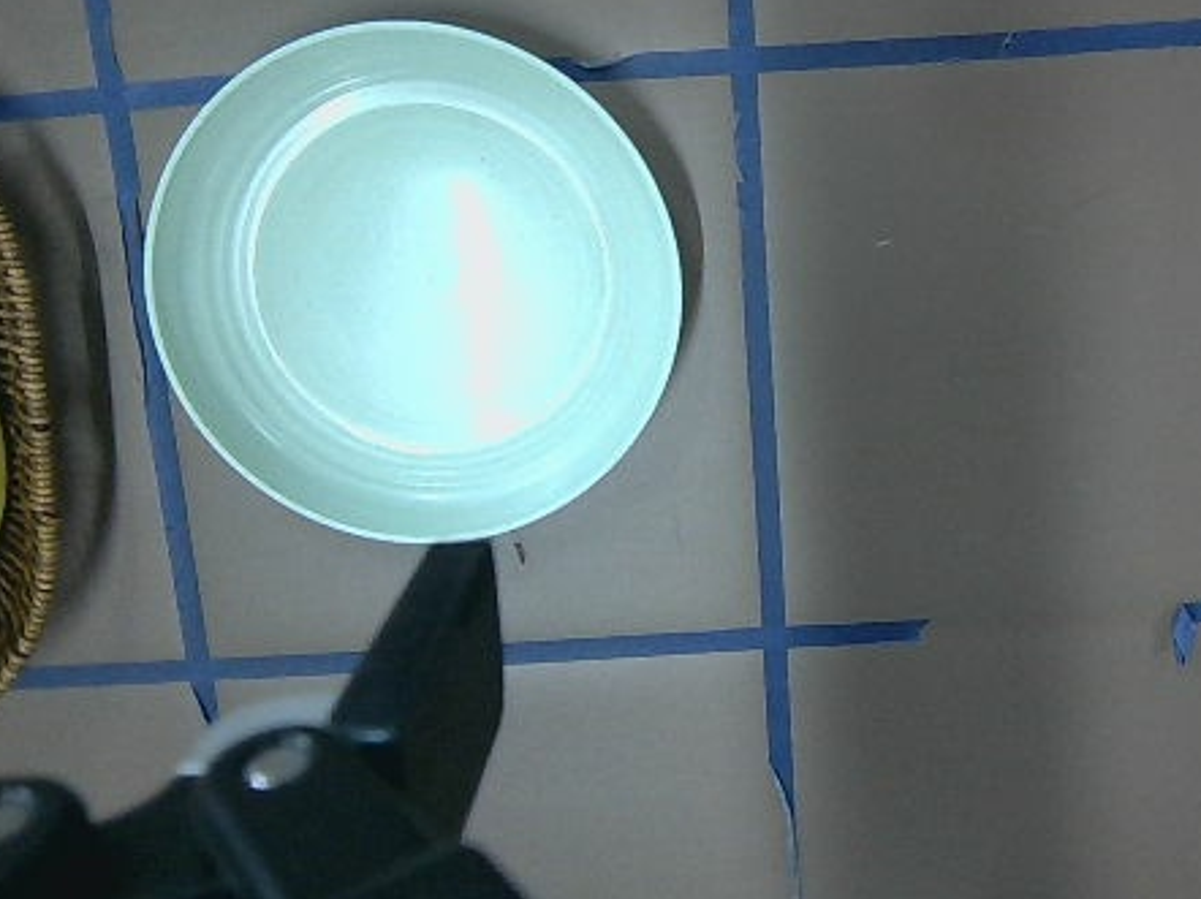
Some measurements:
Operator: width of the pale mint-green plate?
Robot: about 19.8 centimeters
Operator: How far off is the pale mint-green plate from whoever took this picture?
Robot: about 48.8 centimeters
